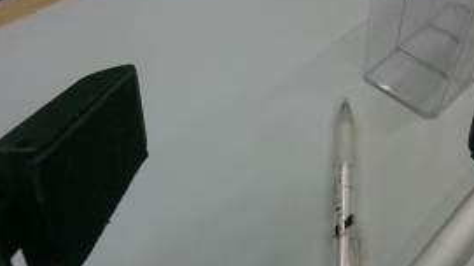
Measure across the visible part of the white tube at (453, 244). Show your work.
Physical size ~ 2.0 cm
Edge pixels: (437, 231), (469, 256)
Apparent size = sqrt((469 - 437)**2 + (256 - 231)**2) = 41 px
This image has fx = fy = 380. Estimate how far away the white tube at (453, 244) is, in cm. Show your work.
Distance from the camera = focal length * physical size / apparent size = 380 * 2.0 / 41 = 18.5 cm
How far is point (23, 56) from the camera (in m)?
0.335
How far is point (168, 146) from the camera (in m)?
0.253
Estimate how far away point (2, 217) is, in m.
0.059
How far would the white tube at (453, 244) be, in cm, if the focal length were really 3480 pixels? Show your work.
Distance from the camera = focal length * physical size / apparent size = 3480 * 2.0 / 41 = 169.8 cm
